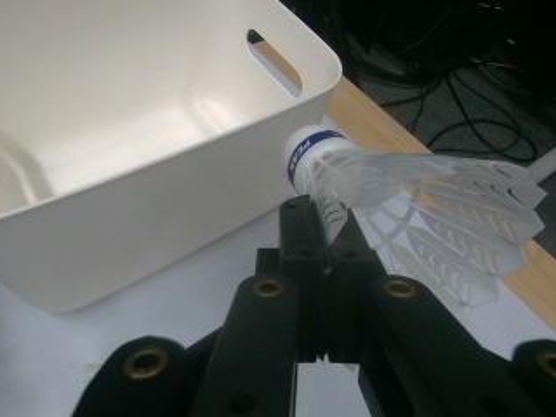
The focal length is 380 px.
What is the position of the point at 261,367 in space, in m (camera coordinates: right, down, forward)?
(-0.002, 0.023, 0.054)

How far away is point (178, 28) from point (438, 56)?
1.40 m

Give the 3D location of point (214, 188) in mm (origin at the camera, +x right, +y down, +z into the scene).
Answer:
(-42, -13, 250)

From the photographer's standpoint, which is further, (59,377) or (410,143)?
(410,143)

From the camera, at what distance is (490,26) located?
5.277 feet

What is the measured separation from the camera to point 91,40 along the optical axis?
1.017 feet

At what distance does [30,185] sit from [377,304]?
35.9cm

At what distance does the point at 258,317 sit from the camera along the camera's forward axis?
0.212ft

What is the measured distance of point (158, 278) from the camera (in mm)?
309

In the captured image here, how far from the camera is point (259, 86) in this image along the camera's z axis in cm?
35.4

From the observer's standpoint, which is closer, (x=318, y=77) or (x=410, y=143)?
(x=318, y=77)

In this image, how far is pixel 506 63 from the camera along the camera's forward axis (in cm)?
176.4

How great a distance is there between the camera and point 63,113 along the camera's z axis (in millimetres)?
340

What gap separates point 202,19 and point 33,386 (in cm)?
32.9

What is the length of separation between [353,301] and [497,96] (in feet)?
6.11

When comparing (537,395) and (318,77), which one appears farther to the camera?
(318,77)

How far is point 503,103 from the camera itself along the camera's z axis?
62.80 inches

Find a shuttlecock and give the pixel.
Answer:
(393,195)
